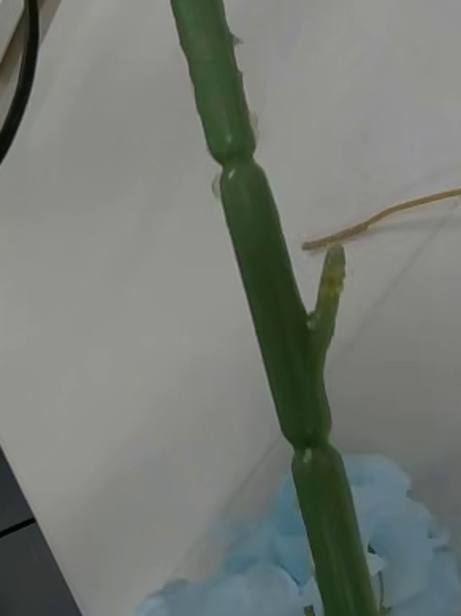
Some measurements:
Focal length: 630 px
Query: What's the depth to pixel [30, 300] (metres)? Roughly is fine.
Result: 0.51 m
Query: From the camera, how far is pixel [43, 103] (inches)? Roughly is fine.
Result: 21 in
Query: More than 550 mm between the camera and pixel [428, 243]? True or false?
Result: false
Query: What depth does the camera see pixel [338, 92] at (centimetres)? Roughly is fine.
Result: 34 cm
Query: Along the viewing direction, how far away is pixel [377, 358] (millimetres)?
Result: 304 mm
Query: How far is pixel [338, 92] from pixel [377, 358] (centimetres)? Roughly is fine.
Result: 15 cm
